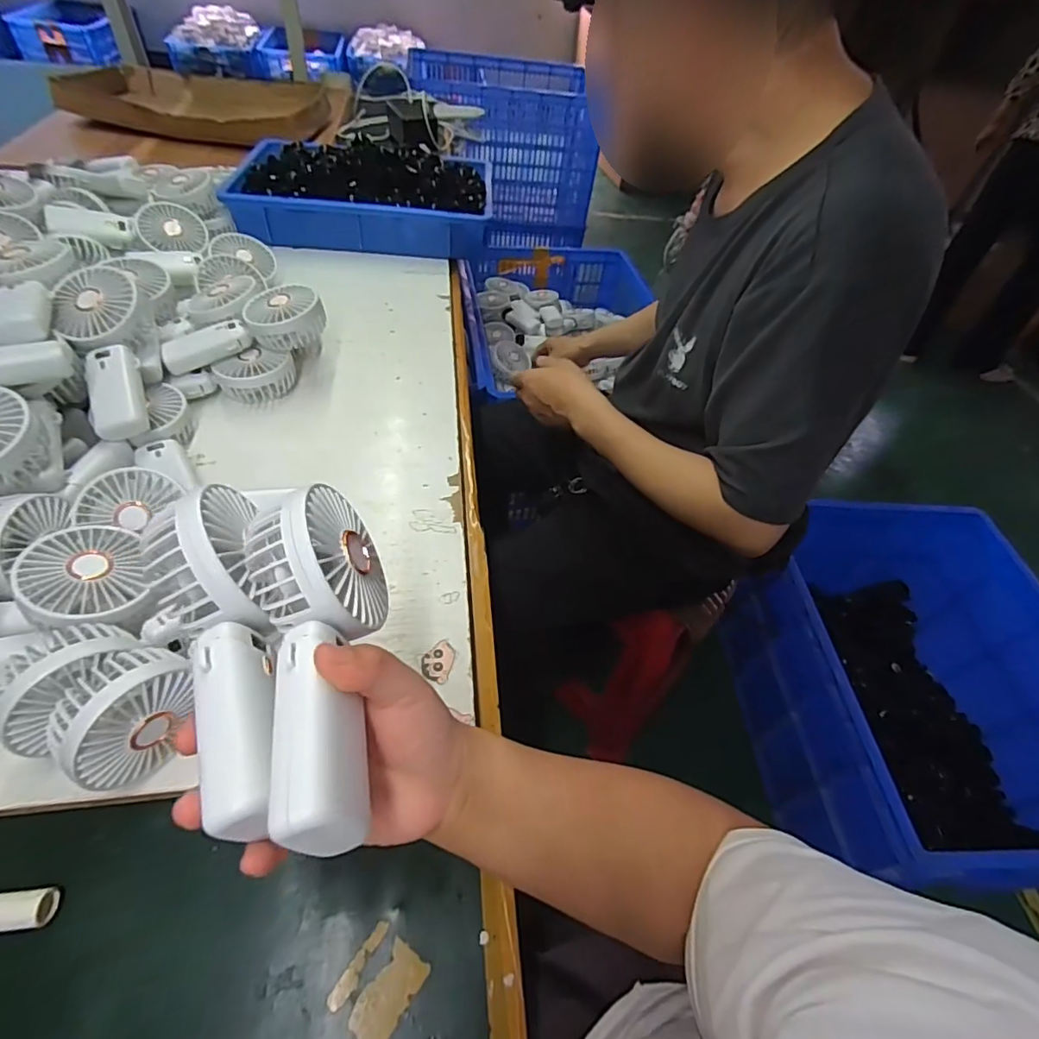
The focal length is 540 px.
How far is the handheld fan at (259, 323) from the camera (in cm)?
64.1
